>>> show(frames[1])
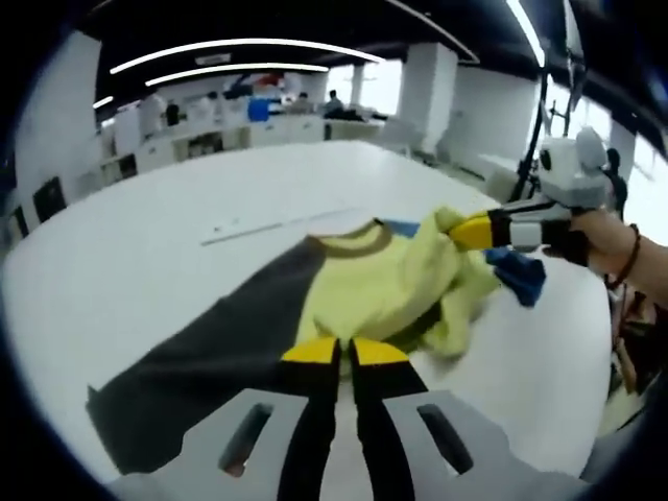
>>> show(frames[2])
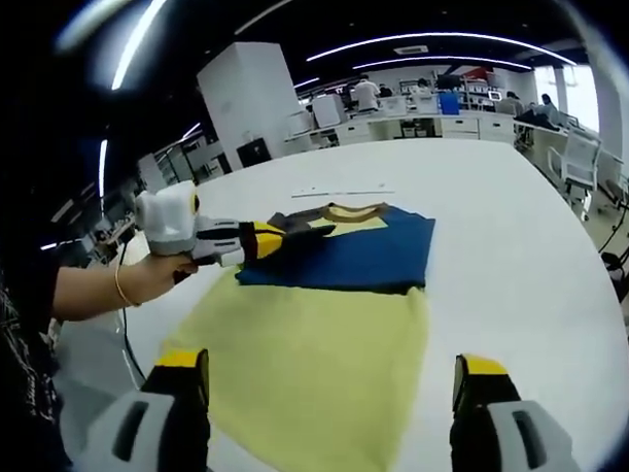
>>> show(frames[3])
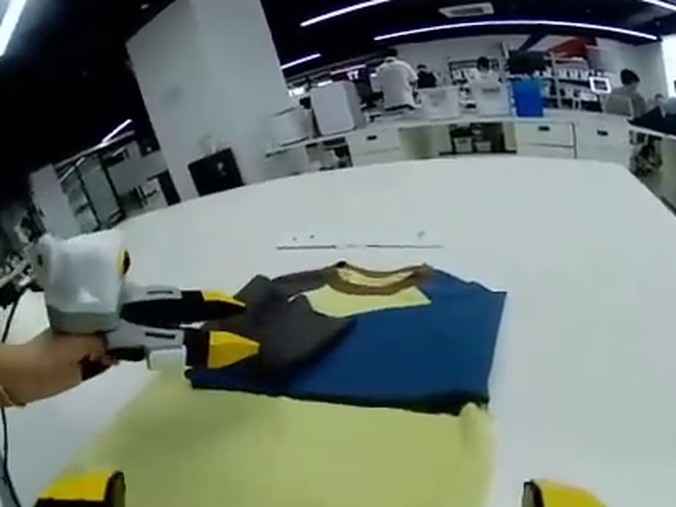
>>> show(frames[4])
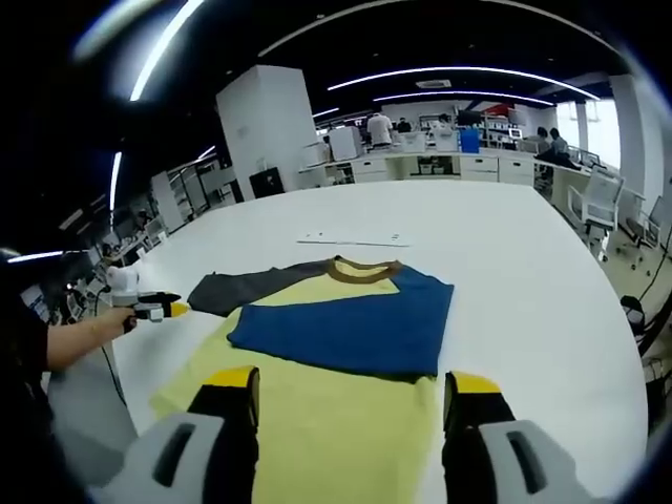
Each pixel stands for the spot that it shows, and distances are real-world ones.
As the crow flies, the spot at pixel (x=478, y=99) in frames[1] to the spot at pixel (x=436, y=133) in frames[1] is 121.4 centimeters.
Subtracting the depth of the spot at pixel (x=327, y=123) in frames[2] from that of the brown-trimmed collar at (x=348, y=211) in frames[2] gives -188.9 centimeters.
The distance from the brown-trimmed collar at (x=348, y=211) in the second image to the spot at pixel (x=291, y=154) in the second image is 287.2 centimeters.
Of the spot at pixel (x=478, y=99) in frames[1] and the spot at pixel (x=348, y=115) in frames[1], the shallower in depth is the spot at pixel (x=348, y=115) in frames[1].
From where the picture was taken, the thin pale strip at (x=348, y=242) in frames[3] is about 57.3 centimeters away.
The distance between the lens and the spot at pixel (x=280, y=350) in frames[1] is 16.9 centimeters.
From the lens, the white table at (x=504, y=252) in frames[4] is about 35.0 centimeters away.
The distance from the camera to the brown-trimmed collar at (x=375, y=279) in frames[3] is 43.3 centimeters.
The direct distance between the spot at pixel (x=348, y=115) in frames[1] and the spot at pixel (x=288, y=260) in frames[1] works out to 258.2 centimeters.
